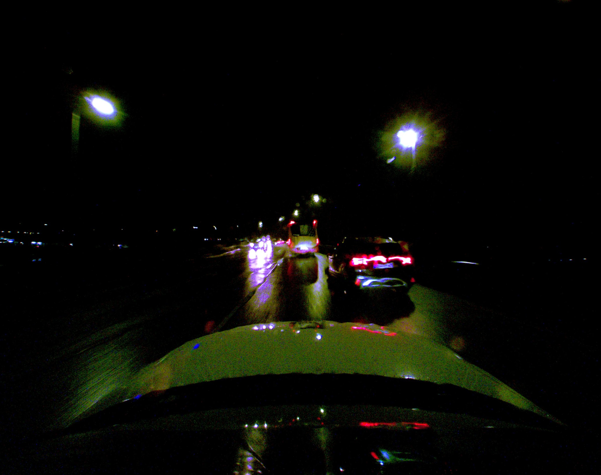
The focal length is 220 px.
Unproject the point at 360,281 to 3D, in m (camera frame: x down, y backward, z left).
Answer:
(1.04, -5.17, -1.28)

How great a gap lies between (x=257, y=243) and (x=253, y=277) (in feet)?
87.7

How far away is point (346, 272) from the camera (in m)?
6.04

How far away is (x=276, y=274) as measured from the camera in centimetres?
975

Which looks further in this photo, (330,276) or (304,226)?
(304,226)

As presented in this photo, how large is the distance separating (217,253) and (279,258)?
9.42 m

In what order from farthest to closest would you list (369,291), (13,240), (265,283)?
(13,240), (265,283), (369,291)

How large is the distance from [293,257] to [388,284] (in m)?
13.8

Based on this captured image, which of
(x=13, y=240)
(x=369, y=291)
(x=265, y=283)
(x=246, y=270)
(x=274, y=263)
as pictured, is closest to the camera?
(x=369, y=291)

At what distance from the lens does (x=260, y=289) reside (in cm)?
693

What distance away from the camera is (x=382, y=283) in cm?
506

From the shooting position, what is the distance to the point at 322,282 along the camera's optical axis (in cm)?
789

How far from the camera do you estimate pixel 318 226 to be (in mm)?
18714

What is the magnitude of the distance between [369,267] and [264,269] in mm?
7476

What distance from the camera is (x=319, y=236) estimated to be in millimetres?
18686

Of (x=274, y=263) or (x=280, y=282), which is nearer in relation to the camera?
(x=280, y=282)

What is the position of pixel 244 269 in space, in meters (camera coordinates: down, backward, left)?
(1.72, -11.81, 3.19)

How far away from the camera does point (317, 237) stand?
61.5ft

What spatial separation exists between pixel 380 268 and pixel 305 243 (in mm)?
13506

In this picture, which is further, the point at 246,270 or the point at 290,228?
the point at 290,228

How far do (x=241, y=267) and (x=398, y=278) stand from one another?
951 centimetres

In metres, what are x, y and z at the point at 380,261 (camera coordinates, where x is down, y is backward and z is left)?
(0.58, -5.24, -1.76)

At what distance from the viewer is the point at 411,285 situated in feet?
17.2
